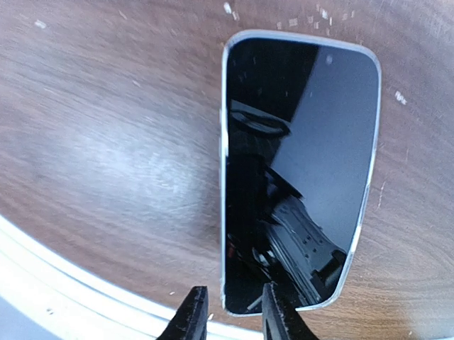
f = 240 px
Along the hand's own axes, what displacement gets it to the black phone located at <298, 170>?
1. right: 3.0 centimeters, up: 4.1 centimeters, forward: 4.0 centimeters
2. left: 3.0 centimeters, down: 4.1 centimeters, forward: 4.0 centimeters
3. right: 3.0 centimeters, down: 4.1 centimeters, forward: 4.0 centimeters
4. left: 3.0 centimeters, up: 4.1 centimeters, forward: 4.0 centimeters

1

